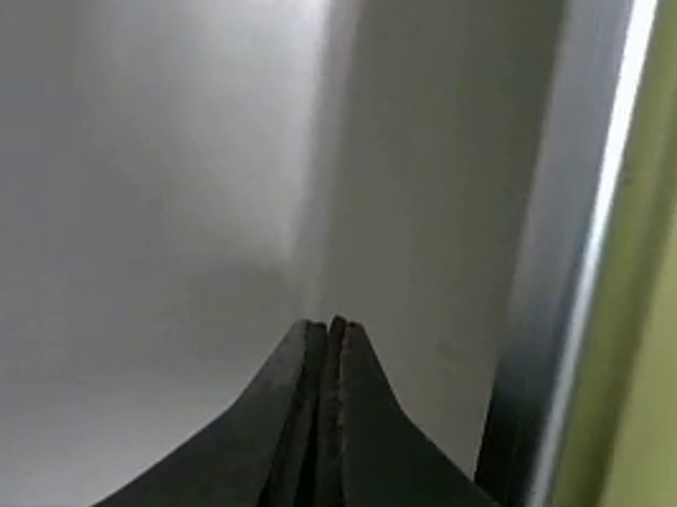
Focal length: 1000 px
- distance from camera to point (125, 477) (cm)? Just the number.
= 18.8
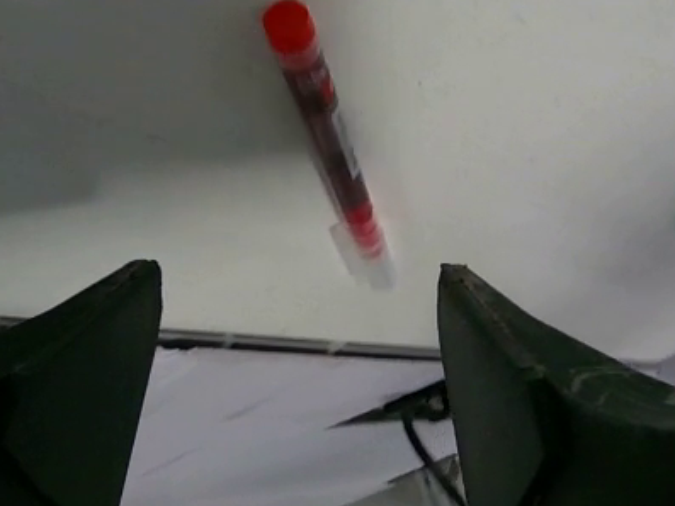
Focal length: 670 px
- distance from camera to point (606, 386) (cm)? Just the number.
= 8.1
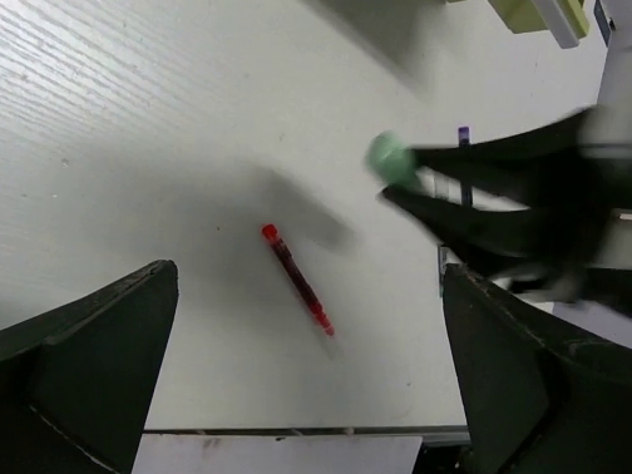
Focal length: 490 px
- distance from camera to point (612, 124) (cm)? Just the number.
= 14.5
